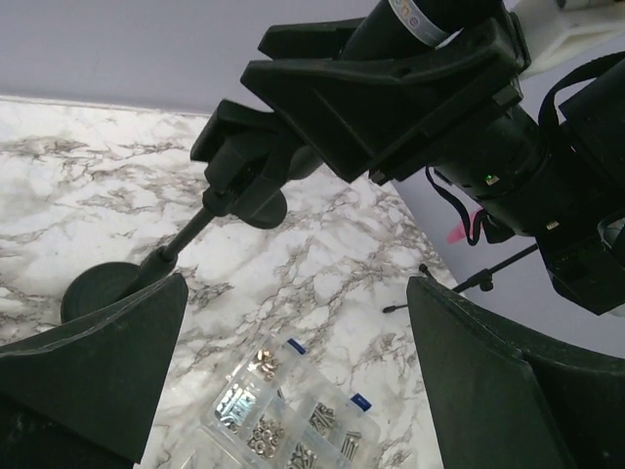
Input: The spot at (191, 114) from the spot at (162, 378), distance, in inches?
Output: 25.0 in
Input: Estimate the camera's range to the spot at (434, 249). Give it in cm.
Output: 91.2 cm
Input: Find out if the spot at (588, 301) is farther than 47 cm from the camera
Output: no
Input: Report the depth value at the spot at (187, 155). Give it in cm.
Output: 61.7 cm
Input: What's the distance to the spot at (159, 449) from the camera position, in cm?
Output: 37.8 cm
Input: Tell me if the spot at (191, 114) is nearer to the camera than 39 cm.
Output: no
